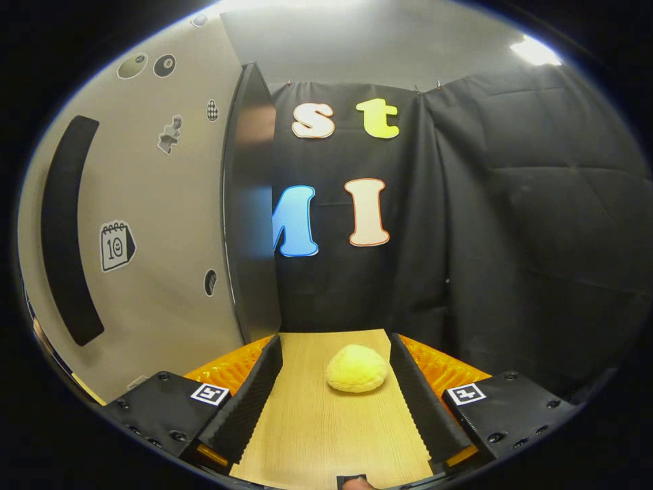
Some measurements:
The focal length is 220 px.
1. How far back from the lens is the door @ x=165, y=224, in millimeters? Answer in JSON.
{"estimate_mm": 195}
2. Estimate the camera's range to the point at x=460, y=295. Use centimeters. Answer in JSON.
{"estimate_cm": 69.4}
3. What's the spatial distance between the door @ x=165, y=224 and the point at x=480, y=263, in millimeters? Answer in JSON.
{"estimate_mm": 852}
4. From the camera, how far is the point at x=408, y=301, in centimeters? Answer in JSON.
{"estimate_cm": 84.4}
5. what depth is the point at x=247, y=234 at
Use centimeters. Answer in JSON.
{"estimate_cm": 40.9}
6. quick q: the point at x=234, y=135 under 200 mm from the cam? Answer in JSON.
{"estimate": false}
